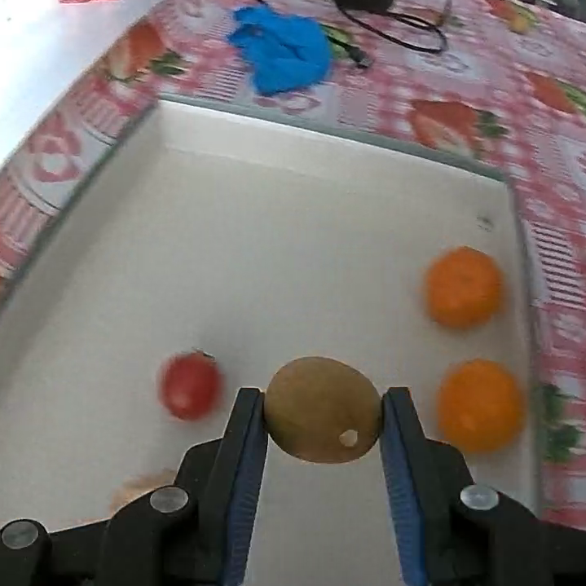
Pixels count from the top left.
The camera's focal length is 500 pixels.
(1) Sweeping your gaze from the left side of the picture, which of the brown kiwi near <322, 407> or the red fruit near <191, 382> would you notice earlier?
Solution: the red fruit
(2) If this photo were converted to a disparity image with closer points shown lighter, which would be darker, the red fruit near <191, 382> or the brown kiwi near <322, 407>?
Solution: the red fruit
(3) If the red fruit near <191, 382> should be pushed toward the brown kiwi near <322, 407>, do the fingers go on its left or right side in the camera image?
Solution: left
